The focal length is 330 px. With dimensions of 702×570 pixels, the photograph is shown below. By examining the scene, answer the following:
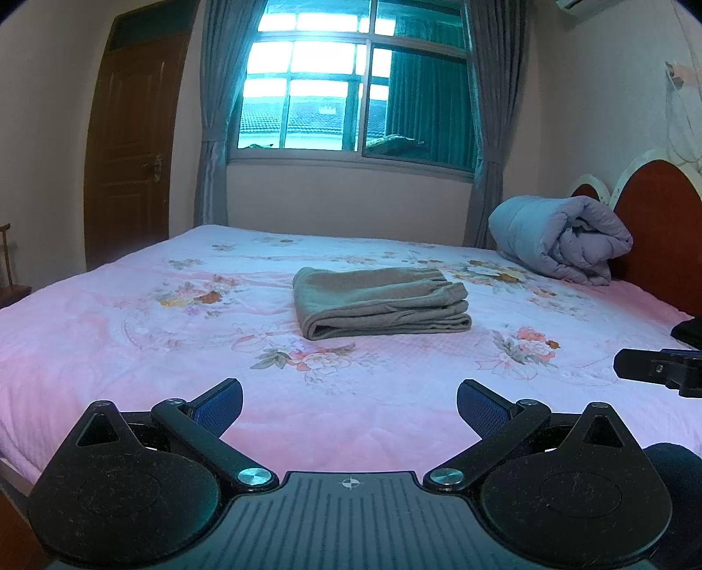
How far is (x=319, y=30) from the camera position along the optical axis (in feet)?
5.132

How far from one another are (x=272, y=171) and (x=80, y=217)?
1501 mm

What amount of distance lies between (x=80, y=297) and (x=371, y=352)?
579 mm

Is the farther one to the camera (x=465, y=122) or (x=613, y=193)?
(x=465, y=122)

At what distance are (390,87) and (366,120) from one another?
33.4 cm

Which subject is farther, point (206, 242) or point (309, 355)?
point (206, 242)

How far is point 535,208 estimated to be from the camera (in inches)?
43.50

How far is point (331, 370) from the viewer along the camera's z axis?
0.378 metres

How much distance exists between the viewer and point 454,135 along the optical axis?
6.308 ft

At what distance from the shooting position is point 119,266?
71.0 centimetres

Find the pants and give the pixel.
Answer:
(381,303)

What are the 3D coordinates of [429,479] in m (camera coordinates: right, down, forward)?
(0.017, 0.037, 0.061)

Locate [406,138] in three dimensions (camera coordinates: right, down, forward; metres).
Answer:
(0.361, -1.082, 1.944)

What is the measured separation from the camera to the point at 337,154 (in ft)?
6.003

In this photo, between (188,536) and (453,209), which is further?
(453,209)

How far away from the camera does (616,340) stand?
0.529m

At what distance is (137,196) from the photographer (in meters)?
1.737

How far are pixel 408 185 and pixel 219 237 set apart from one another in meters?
1.176
